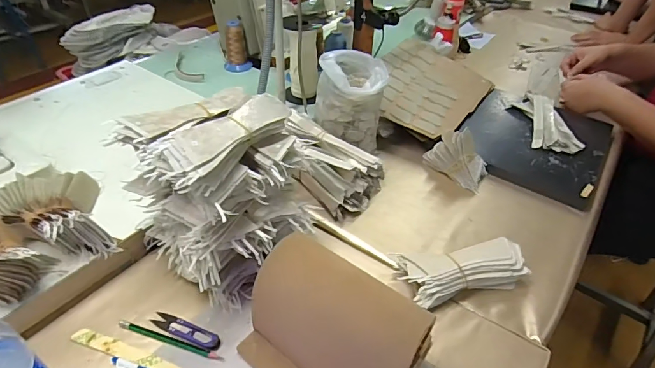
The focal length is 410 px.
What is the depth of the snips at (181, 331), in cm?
51.6
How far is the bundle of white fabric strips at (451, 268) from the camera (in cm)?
58.5
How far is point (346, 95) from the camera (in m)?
0.72
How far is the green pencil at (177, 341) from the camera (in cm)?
50.5
